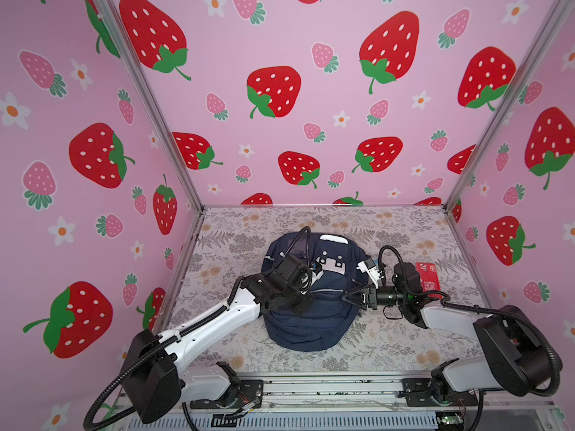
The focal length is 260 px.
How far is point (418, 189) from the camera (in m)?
1.21
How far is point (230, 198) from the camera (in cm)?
124.6
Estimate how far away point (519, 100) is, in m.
0.86
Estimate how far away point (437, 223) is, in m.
1.19
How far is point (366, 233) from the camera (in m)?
1.15
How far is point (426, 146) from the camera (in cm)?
105.1
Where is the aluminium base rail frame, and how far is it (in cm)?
(363, 403), 74.4 cm
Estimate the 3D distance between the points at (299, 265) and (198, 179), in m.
0.76
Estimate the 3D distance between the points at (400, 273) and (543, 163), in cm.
54.7
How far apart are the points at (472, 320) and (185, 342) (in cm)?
52.8
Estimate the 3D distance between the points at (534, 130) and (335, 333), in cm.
86.9
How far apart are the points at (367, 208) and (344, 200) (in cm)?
11.2
